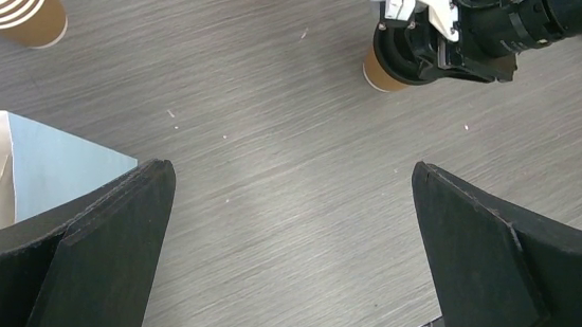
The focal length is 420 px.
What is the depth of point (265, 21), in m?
0.521
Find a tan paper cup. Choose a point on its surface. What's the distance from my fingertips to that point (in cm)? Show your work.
Where the fingertips would meet: pixel (292, 167), depth ≈ 14.9 cm
Tan paper cup: pixel (377, 76), depth ≈ 49.7 cm
Ahead = object depth - fingertip depth = 49.7 - 14.9 = 34.8 cm
Right of the fingertips ≈ 9.4 cm
Down from the fingertips ≈ -6.6 cm
Distance = sqrt(ahead^2 + right^2 + down^2) = sqrt(34.8^2 + 9.4^2 + (-6.6)^2) = 36.6 cm
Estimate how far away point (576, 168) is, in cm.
54.8
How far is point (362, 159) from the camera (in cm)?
50.5
